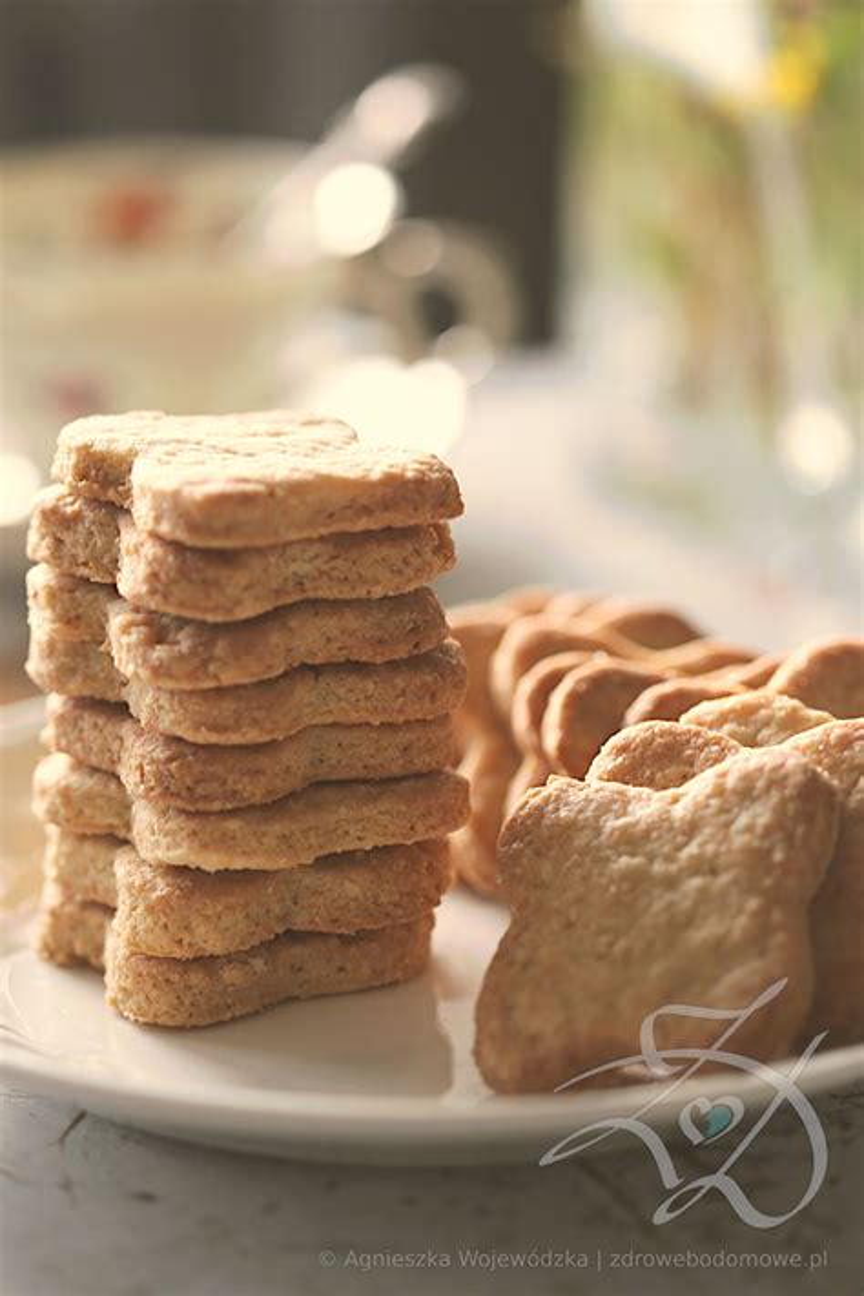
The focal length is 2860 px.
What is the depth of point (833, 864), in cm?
39.1
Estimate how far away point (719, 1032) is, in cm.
37.3
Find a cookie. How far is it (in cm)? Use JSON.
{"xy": [261, 699], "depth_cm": 40.1}
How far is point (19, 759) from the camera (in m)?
0.504
